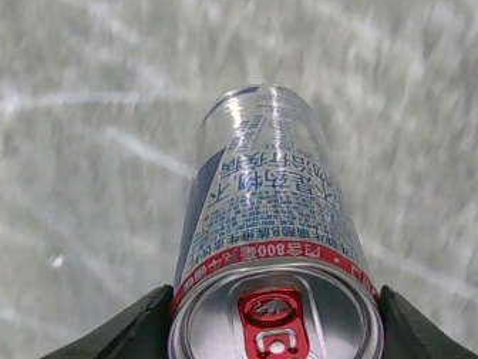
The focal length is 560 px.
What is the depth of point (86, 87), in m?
0.278
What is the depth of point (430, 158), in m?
0.313
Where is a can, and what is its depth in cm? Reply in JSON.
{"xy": [276, 329], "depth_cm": 12.9}
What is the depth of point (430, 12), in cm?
28.0
